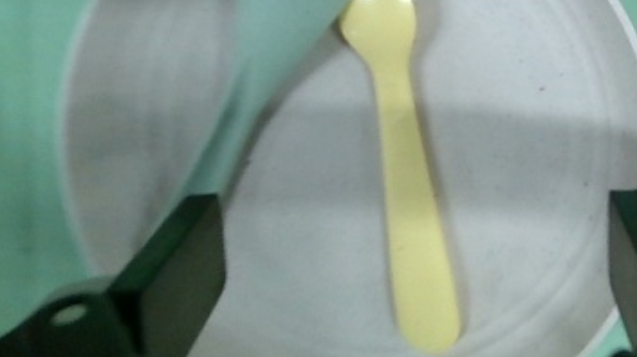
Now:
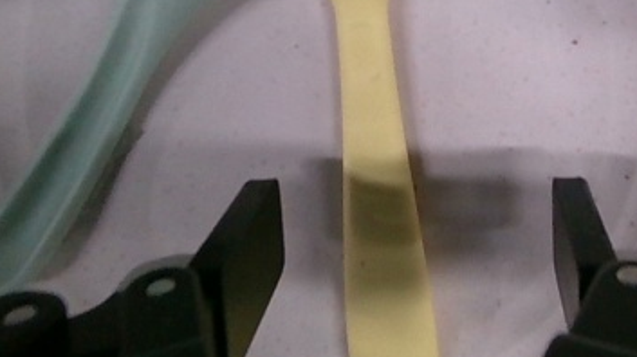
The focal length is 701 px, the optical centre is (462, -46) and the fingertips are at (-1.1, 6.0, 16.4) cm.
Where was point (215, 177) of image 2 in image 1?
[300, 189]
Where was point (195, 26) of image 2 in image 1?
[282, 89]
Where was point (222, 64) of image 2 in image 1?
[301, 112]
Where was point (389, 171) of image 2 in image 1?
[416, 184]
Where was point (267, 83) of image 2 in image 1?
[332, 124]
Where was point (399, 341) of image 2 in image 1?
[430, 306]
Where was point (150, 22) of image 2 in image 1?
[252, 90]
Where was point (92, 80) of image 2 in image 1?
[217, 128]
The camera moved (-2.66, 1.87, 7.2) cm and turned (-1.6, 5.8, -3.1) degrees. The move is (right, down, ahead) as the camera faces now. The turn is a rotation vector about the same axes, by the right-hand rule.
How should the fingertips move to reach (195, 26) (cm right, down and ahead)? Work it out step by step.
Match in image 1: (282, 89)
Lens distortion: small
Without the rotation = (282, 89) rotated by (1.6, -5.8, 3.1) degrees = (198, 61)
Shift in y = 61 - 26 = 35 px
Pixels from centre = 61 - (-46) = 107 px
Depth = (focal length × move down - pixels from centre × move ahead) / shift = (701 × 1.87 - 107 × 7.2) / 35 = (1310.87 - 770.4) / 35 = 540.47 / 35 = 15.4 cm
Right of the camera = (x - centre x) × depth / focal length = (195 - 462) × 15.4 / 701 = -5.9 cm
Down from the camera = (y - centre y) × depth / focal length = (26 - (-46)) × 15.4 / 701 = 1.6 cm
From the fingertips = (right, down, depth) - fingertips = (-5.9, 1.6, 15.4) - (-1.1, 6.0, 16.4) = (-4.8, -4.4, -1.0) cm
Between the fingers? no
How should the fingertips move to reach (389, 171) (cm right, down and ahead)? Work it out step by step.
Match in image 1: (416, 184)
Lens distortion: small
Without the rotation = (416, 184) rotated by (1.6, -5.8, 3.1) degrees = (333, 161)
Shift in x = 333 - 389 = -56 px
Pixels from centre = 333 - 462 = -129 px
Depth = (focal length × move right - pixels from centre × move ahead) / shift = (701 × (-2.66) - (-129) × 7.2) / (-56) = (-1864.66 - (-928.8)) / (-56) = -935.86 / (-56) = 16.7 cm
Right of the camera = (x - centre x) × depth / focal length = (389 - 462) × 16.7 / 701 = -1.7 cm
Down from the camera = (y - centre y) × depth / focal length = (171 - (-46)) × 16.7 / 701 = 5.2 cm
From the fingertips = (right, down, depth) - fingertips = (-1.7, 5.2, 16.7) - (-1.1, 6.0, 16.4) = (-0.6, -0.8, 0.3) cm
Between the fingers? yes
